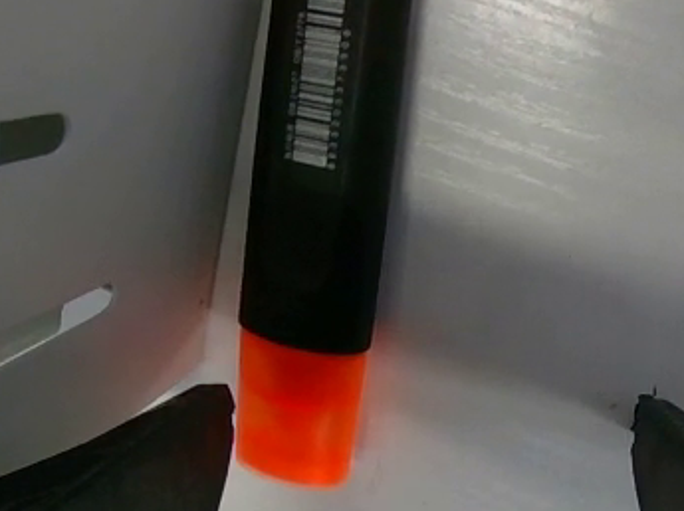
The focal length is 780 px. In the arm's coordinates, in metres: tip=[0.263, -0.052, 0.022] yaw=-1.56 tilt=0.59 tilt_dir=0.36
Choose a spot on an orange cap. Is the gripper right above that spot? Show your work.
Orange cap: pixel (296, 395)
Spot straight below the gripper: (445, 381)
Gap right in the picture ≈ -0.026 m
Gap up in the picture ≈ 0.000 m
Picture right, in the arm's axes = (cos(yaw), sin(yaw)) = (cos(-1.56), sin(-1.56)) = (0.011, -1.000)
Picture up, in the arm's axes = (-sin(yaw), cos(yaw)) = (1.000, 0.011)
Move = gap right * picture right + gap up * picture up = -0.026 * (0.011, -1.000) + 0.000 * (1.000, 0.011) = (0.000, 0.026) m
Goal = tip + move = (0.263, -0.052) + (0.000, 0.026) = (0.263, -0.026) m
Length of the move = sqrt(0.000^2 + 0.026^2) = 0.026 m
Lined up (within 0.02 m)? 0.026 >= 0.02, so no
